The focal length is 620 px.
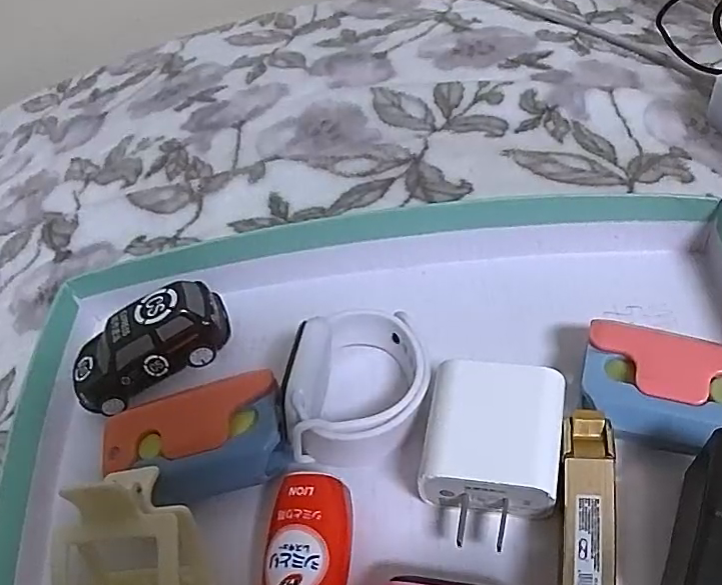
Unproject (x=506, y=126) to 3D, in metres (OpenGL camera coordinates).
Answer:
(0.076, 0.094, -0.325)

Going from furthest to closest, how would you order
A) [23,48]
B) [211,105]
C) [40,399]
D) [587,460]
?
1. [23,48]
2. [211,105]
3. [40,399]
4. [587,460]

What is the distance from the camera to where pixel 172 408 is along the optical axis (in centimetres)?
21.7

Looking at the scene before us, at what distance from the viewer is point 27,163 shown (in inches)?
17.19

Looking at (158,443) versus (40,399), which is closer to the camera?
(158,443)

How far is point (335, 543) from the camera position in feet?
0.574

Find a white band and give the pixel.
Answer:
(359, 378)

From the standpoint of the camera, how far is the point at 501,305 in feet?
0.799

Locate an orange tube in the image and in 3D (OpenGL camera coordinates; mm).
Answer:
(304,578), at (-18, -83, -167)

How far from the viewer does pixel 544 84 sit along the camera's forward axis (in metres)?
0.344

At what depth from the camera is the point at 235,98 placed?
402 millimetres

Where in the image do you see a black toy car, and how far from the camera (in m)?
(151,345), 0.239 m

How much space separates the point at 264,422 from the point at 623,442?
124mm

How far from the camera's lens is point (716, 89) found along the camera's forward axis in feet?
0.978

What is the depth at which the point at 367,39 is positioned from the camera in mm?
424

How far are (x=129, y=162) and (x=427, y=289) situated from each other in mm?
233

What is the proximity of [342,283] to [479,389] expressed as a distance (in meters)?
0.096

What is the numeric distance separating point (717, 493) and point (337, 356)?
0.488ft

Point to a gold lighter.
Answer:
(587,543)

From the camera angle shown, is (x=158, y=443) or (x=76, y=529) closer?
(x=76, y=529)

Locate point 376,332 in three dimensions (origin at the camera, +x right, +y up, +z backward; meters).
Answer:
(0.006, -0.015, -0.234)

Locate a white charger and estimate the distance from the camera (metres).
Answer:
(492, 440), 0.177 metres
